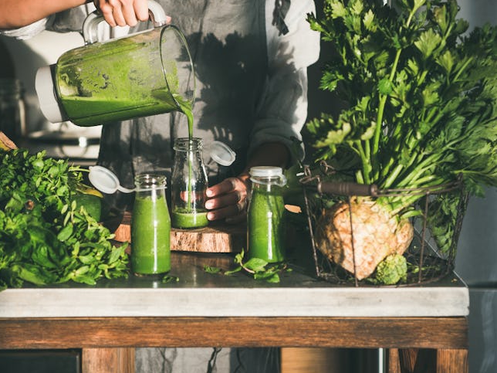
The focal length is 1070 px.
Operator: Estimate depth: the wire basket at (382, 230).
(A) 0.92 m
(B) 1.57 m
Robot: (B)
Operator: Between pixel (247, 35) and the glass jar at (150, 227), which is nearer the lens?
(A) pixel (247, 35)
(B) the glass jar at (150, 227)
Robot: (B)
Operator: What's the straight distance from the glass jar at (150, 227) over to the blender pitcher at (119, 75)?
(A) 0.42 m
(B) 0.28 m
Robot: (B)
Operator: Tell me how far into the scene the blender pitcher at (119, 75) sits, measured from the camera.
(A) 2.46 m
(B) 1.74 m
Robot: (B)
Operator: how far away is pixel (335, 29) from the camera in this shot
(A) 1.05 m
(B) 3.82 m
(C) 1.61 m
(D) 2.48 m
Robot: (C)
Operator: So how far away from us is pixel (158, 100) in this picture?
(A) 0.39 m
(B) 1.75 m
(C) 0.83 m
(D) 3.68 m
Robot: (B)
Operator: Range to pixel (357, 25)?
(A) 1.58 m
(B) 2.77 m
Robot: (A)
